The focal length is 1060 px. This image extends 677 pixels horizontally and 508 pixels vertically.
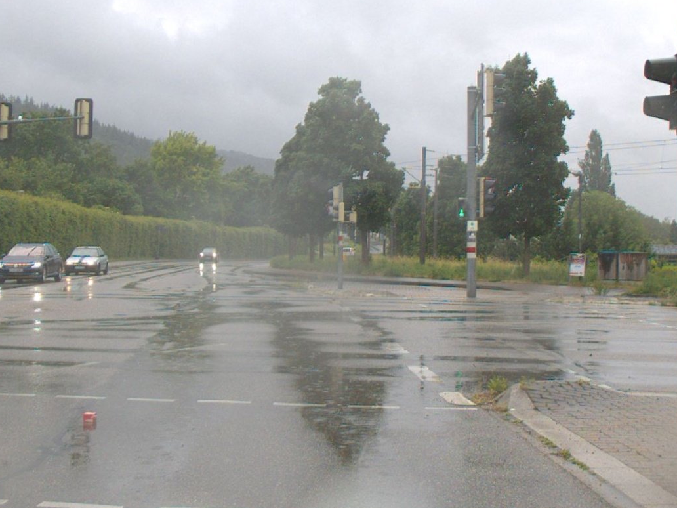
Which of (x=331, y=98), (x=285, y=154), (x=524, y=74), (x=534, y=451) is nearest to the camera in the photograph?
(x=534, y=451)

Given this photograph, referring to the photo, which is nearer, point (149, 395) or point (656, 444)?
point (656, 444)

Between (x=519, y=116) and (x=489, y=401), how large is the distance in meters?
36.0

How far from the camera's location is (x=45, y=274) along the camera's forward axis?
132 ft

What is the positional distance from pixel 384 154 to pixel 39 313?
3541 centimetres

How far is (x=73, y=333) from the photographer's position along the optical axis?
16.8m

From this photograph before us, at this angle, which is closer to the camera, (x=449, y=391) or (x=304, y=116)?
(x=449, y=391)

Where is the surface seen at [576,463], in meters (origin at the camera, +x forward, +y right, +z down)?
(7.49, 1.65, 1.38)

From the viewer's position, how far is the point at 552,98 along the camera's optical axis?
44848 mm

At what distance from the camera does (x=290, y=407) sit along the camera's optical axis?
957 centimetres

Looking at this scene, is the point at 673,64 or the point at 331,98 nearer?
the point at 673,64

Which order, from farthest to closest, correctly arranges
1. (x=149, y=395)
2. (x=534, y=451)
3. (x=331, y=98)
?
(x=331, y=98), (x=149, y=395), (x=534, y=451)

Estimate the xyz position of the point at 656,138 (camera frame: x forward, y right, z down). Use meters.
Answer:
(7.96, 2.35, -0.81)

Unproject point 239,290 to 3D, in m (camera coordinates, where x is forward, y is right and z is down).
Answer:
(33.11, -3.12, 1.09)

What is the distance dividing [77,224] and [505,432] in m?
69.1

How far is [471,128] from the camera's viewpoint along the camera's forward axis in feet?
105

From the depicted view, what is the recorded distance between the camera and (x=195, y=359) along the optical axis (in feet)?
44.8

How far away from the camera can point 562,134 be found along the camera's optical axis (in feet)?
153

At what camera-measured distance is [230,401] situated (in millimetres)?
10025

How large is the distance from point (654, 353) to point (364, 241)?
4771cm

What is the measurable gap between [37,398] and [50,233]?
192 ft

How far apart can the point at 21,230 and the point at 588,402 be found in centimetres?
5247

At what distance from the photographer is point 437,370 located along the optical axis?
1284 cm
